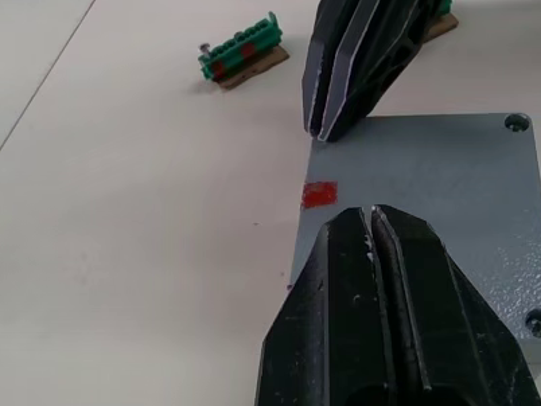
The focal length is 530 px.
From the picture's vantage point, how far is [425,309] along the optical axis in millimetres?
64

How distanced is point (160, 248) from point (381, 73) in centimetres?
12.9

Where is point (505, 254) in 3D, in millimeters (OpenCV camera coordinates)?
(64, 14, 140)

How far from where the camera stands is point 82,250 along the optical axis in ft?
0.827

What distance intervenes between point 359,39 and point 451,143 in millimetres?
43

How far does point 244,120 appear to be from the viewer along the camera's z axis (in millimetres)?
273

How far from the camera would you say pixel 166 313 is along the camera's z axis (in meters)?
0.223

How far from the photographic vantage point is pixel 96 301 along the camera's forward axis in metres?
0.235

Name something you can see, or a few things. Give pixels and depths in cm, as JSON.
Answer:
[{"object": "lid", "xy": [451, 225], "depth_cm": 14.8}]

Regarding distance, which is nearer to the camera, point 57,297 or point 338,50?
point 338,50

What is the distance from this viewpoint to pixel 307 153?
0.251 metres

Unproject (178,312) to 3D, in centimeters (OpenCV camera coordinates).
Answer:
(-3.7, 4.5, 22.2)

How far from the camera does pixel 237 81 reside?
0.287 m

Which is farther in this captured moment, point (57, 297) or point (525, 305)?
point (57, 297)

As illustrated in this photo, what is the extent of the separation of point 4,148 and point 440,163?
0.247 metres

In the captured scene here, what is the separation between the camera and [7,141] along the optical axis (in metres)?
0.307

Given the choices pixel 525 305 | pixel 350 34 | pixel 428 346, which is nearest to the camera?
pixel 428 346

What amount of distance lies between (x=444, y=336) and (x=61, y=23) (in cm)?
36.3
